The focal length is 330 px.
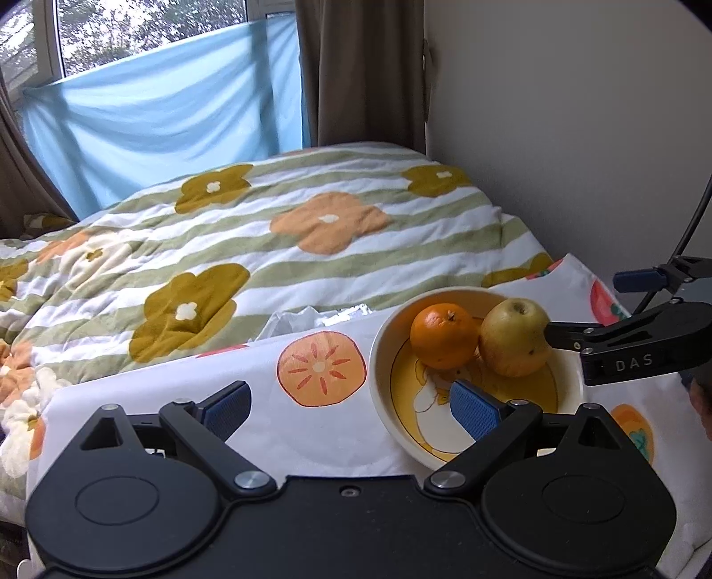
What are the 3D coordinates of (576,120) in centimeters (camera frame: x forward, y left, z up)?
(61.9, -60.0, 50.0)

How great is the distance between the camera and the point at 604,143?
56.9 cm

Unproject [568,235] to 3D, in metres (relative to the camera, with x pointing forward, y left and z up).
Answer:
(0.807, -0.639, 0.214)

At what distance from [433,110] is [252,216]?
0.914m

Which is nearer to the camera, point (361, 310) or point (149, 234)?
point (361, 310)

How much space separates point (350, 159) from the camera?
106.2cm

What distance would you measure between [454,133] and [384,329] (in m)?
1.160

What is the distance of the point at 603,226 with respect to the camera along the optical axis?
2.210 feet

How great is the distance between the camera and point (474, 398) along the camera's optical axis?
4.63 inches

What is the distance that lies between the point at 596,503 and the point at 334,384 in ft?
0.853

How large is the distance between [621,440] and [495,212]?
82.6 centimetres

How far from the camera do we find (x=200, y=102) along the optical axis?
1.105 m

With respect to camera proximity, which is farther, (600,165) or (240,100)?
(240,100)

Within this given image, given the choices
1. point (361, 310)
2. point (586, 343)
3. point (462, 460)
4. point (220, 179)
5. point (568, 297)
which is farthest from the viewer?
point (220, 179)

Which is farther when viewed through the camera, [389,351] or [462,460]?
[389,351]

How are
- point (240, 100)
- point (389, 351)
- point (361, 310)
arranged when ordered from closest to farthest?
point (389, 351) < point (361, 310) < point (240, 100)

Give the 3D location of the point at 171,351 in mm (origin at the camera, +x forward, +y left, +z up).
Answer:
(554, 333, -80)

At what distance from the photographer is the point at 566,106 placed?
629 mm

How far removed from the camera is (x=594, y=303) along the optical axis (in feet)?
1.091

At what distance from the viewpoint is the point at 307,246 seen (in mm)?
740

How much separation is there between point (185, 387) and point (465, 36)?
129.8 cm

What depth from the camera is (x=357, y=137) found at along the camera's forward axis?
1.310 m

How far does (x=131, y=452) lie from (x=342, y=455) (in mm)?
208
